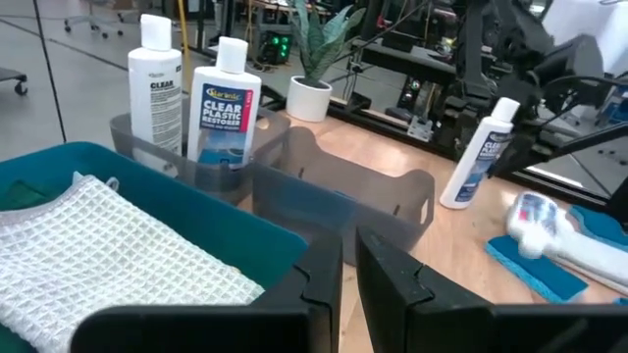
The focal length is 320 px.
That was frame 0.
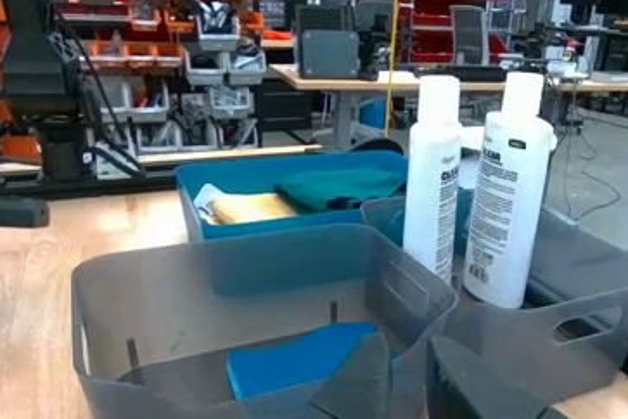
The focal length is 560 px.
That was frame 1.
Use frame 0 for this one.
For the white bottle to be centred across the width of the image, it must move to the left.
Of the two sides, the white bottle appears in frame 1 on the right.
